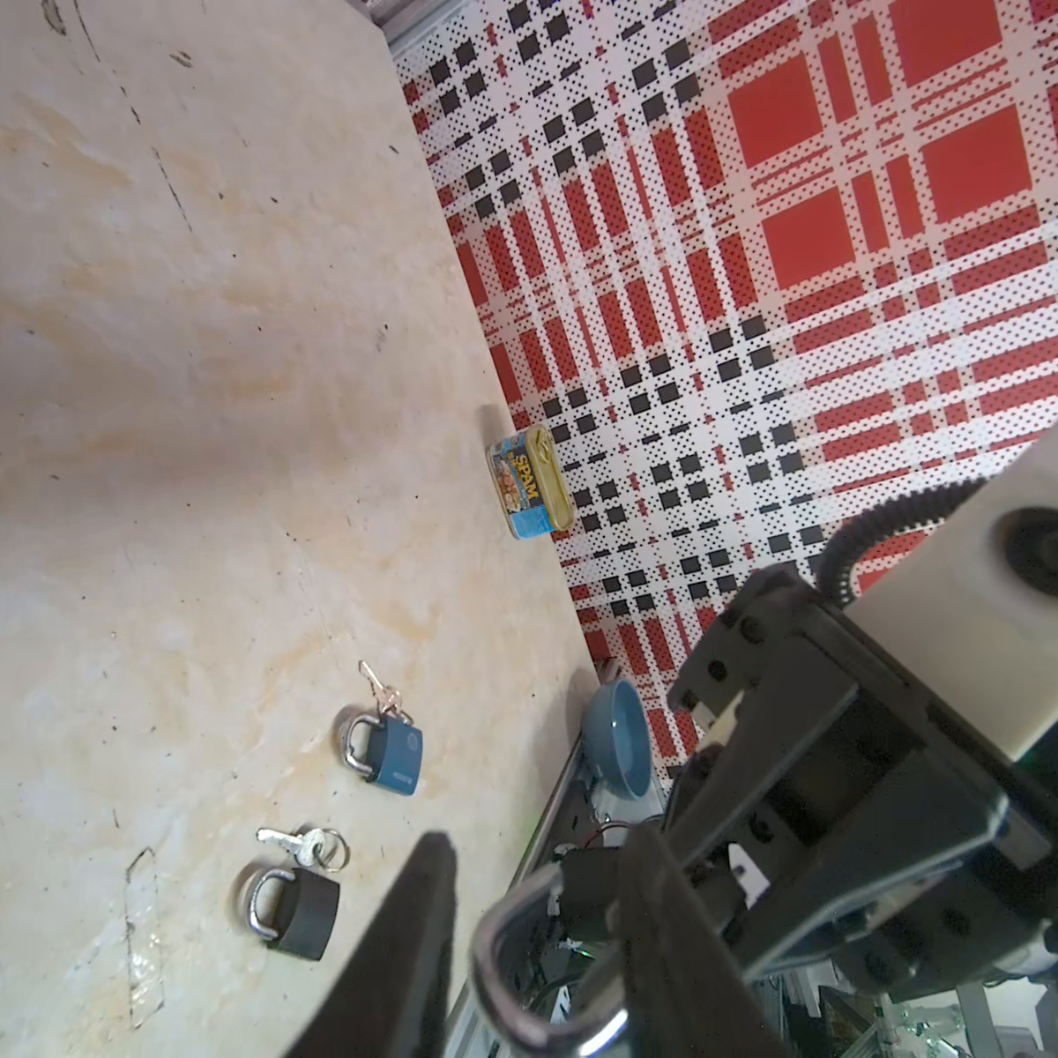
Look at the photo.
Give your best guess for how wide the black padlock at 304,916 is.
About 0.042 meters

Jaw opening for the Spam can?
About 0.067 meters

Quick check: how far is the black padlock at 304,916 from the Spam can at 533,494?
About 0.375 meters

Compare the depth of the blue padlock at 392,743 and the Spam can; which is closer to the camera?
The blue padlock

